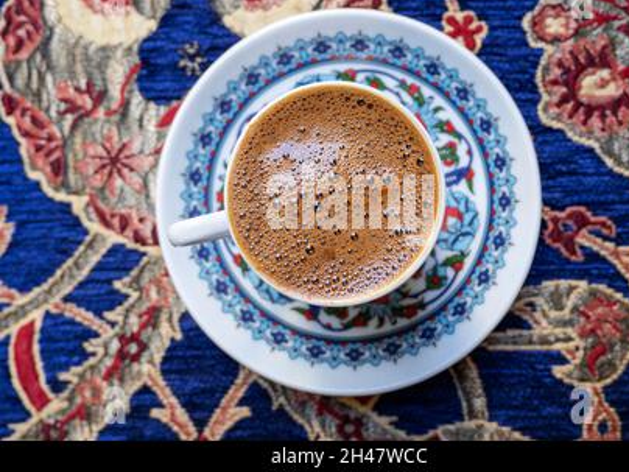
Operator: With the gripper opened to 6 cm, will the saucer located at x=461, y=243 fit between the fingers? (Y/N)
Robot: N
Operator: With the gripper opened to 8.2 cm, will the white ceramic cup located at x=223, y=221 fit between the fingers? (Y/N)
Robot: Y
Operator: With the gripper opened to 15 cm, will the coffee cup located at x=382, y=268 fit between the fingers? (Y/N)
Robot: Y
